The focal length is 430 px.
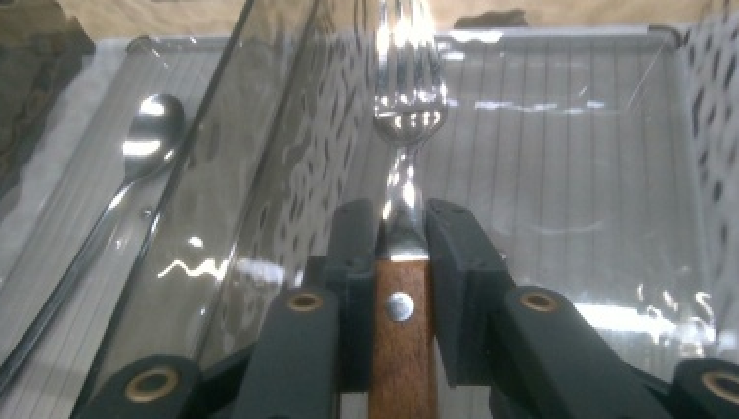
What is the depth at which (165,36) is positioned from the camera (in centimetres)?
28.4

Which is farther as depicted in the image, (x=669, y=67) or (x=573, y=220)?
(x=669, y=67)

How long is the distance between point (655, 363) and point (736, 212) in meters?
0.06

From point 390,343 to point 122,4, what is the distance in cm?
29.5

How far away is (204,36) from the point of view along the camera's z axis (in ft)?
0.91

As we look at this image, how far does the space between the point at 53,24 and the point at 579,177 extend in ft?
1.00

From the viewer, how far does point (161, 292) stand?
134 millimetres

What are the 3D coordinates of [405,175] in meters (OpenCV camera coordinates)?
(0.009, -0.008, 0.104)

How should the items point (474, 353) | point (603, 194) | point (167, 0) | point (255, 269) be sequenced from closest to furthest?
point (474, 353), point (255, 269), point (603, 194), point (167, 0)

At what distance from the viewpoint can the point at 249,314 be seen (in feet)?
0.38

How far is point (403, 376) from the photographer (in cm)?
7.0

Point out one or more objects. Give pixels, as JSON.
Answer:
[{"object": "fork", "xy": [409, 77]}]

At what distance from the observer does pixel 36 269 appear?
8.92 inches

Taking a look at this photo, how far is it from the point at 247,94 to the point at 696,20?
0.20m

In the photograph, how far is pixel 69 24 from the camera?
258mm

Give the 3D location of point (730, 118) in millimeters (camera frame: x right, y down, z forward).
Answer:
(133, -34, 158)

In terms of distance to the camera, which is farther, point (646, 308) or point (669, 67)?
point (669, 67)

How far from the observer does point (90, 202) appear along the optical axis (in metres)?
0.24
